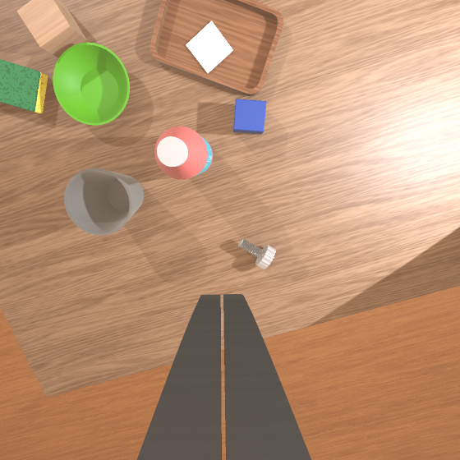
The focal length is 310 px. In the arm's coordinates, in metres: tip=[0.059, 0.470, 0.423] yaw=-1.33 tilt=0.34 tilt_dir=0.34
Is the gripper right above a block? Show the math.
Block: at (249, 116)
Going straight down, the gripper lands at: (229, 192)
Gap right in the picture ≈ 0.029 m
Gap up in the picture ≈ 0.112 m
Picture right, in the arm's axes = (cos(yaw), sin(yaw)) = (cos(-1.33), sin(-1.33)) = (0.238, -0.971)
Picture up, in the arm's axes = (-sin(yaw), cos(yaw)) = (0.971, 0.238)
Move = gap right × picture right + gap up × picture up = 0.029 × (0.238, -0.971) + 0.112 × (0.971, 0.238) = (0.116, -0.002) m
Target = tip + move = (0.059, 0.470) + (0.116, -0.002) = (0.175, 0.468) m
Distance to move = √(0.116² + (-0.002)²) = 0.116 m
Lined up (within 0.02 m)? 0.116 ≥ 0.02, so no
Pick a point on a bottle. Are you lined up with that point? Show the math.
Bottle: at (178, 153)
Going straight down, the gripper lands at: (229, 192)
Gap right in the picture ≈ -0.050 m
Gap up in the picture ≈ 0.059 m
Picture right, in the arm's axes = (cos(yaw), sin(yaw)) = (cos(-1.33), sin(-1.33)) = (0.238, -0.971)
Picture up, in the arm's axes = (-sin(yaw), cos(yaw)) = (0.971, 0.238)
Move = gap right × picture right + gap up × picture up = -0.050 × (0.238, -0.971) + 0.059 × (0.971, 0.238) = (0.045, 0.063) m
Target = tip + move = (0.059, 0.470) + (0.045, 0.063) = (0.104, 0.533) m
Distance to move = √(0.045² + 0.063²) = 0.077 m
Lined up (within 0.02 m)? 0.077 ≥ 0.02, so no
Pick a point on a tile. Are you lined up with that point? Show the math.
Tile: at (209, 47)
Going straight down, the gripper lands at: (229, 192)
Gap right in the picture ≈ -0.028 m
Gap up in the picture ≈ 0.214 m
Picture right, in the arm's axes = (cos(yaw), sin(yaw)) = (cos(-1.33), sin(-1.33)) = (0.238, -0.971)
Picture up, in the arm's axes = (-sin(yaw), cos(yaw)) = (0.971, 0.238)
Move = gap right × picture right + gap up × picture up = -0.028 × (0.238, -0.971) + 0.214 × (0.971, 0.238) = (0.201, 0.078) m
Target = tip + move = (0.059, 0.470) + (0.201, 0.078) = (0.260, 0.548) m
Distance to move = √(0.201² + 0.078²) = 0.216 m
Lined up (within 0.02 m)? 0.216 ≥ 0.02, so no
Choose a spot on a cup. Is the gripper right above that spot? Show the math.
Cup: at (102, 200)
Going straight down, the gripper lands at: (229, 192)
Gap right in the picture ≈ -0.201 m
Gap up in the picture ≈ -0.009 m
Picture right, in the arm's axes = (cos(yaw), sin(yaw)) = (cos(-1.33), sin(-1.33)) = (0.238, -0.971)
Picture up, in the arm's axes = (-sin(yaw), cos(yaw)) = (0.971, 0.238)
Move = gap right × picture right + gap up × picture up = -0.201 × (0.238, -0.971) + (-0.009) × (0.971, 0.238) = (-0.057, 0.193) m
Target = tip + move = (0.059, 0.470) + (-0.057, 0.193) = (0.002, 0.663) m
Distance to move = √((-0.057)² + 0.193²) = 0.201 m
Lined up (within 0.02 m)? 0.201 ≥ 0.02, so no
